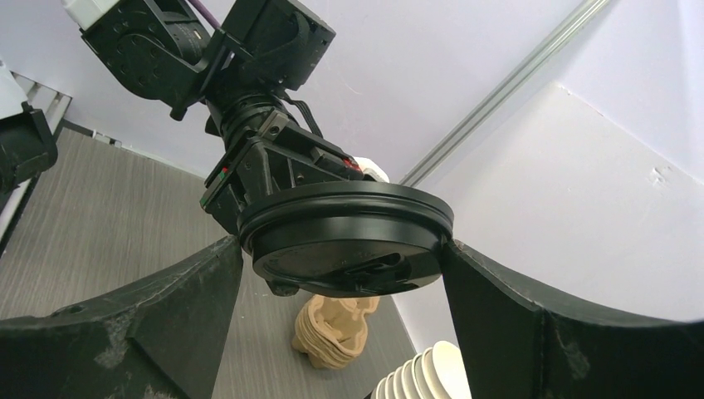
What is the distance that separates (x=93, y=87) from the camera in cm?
61.1

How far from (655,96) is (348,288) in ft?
2.567

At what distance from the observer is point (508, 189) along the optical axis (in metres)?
0.785

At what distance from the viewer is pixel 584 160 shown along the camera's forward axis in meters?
0.694

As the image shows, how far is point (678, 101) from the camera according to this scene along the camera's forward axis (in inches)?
24.44

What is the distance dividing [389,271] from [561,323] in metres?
0.082

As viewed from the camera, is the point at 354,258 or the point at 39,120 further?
the point at 39,120

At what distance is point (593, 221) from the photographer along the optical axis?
2.122 feet

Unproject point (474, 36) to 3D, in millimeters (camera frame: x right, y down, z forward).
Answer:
(266, -351, 747)

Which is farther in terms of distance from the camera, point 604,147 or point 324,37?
point 604,147

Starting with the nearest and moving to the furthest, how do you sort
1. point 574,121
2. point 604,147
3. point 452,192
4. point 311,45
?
point 311,45
point 604,147
point 574,121
point 452,192

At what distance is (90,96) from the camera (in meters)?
0.619

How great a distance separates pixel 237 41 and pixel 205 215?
17.54 inches

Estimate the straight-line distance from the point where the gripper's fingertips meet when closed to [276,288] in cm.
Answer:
3.9

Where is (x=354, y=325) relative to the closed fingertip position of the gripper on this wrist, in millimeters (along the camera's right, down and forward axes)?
(15, 181, 439)

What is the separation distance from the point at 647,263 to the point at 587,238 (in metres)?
0.094

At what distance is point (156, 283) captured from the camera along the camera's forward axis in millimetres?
94

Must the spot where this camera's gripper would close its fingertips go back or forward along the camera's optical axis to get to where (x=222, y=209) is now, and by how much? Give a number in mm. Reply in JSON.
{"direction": "forward", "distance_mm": 62}

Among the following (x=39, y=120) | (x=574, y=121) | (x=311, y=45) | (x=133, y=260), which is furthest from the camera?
(x=574, y=121)

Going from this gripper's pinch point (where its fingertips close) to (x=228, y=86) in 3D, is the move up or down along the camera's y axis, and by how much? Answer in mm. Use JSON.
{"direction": "up", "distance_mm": 108}

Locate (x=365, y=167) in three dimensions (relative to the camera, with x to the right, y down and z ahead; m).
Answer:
(0.015, -0.030, 0.300)

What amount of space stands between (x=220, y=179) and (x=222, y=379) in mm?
338

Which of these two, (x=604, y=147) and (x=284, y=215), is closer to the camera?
(x=284, y=215)

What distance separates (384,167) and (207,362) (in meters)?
0.833

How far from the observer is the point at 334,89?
73.9cm

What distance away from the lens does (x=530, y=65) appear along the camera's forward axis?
0.812m

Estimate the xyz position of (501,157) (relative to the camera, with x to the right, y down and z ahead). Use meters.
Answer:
(0.354, -0.108, 0.826)
